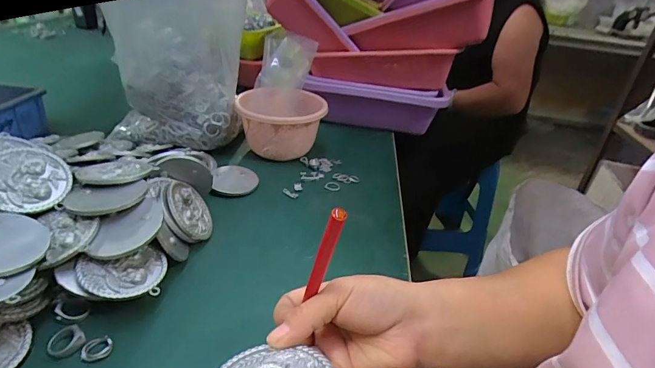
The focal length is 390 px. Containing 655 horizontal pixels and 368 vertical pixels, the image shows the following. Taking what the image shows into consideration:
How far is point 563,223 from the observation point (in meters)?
1.00

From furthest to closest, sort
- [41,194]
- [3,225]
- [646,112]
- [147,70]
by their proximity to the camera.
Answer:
[646,112], [147,70], [41,194], [3,225]

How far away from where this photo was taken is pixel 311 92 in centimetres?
69.3

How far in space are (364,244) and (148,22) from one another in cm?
43.1

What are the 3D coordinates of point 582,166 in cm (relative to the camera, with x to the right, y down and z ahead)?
(146.1, -10.4, 223.3)

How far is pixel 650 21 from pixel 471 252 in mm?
1509

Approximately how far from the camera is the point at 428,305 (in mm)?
269

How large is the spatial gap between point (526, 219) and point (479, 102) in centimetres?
32.4

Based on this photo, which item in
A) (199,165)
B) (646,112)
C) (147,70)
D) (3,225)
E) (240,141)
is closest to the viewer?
(3,225)

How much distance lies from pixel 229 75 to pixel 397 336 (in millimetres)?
571

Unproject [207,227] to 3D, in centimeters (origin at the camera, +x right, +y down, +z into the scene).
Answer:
(-14.5, 5.2, 46.8)

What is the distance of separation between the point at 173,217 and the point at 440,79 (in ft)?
1.66

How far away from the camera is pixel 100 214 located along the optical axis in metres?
0.37

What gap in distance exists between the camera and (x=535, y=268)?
12.60 inches

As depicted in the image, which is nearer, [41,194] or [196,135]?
[41,194]

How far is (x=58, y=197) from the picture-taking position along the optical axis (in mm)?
385

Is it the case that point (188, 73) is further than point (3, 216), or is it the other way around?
point (188, 73)

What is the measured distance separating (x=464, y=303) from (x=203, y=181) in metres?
0.36

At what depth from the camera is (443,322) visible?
0.878 feet

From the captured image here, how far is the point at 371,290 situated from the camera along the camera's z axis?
0.868 ft

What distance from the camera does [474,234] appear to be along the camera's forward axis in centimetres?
137.2

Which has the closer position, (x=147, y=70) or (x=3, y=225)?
(x=3, y=225)

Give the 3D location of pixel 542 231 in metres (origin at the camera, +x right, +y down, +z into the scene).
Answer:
(0.556, 0.123, 1.010)
